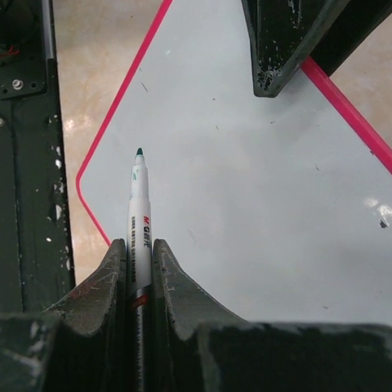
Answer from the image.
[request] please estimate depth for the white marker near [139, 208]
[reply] about 0.147 m
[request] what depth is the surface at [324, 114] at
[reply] about 0.190 m
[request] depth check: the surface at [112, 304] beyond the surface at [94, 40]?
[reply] no
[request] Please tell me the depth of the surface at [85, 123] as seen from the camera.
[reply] about 0.437 m
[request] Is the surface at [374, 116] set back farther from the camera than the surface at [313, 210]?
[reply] yes
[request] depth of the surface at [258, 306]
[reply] about 0.263 m
